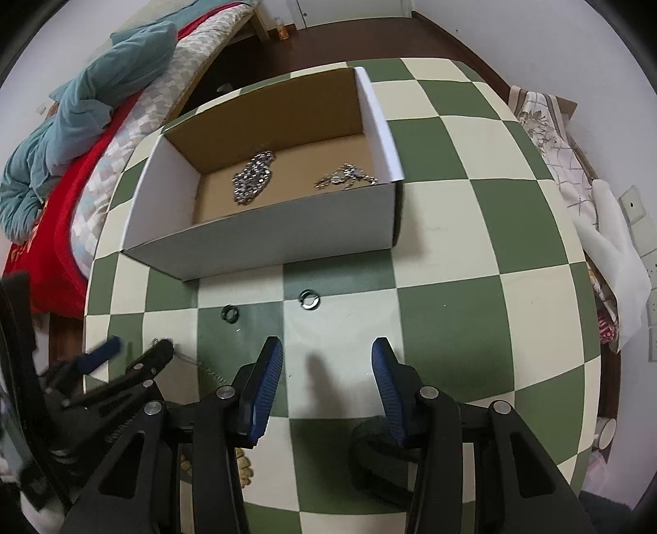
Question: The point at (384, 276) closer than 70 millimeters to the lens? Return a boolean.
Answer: False

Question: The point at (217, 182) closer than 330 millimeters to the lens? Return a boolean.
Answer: True

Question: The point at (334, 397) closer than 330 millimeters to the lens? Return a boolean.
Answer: True

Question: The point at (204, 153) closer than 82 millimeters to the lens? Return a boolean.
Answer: False

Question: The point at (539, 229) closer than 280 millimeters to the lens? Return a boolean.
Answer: True

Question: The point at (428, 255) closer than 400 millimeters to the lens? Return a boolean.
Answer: True

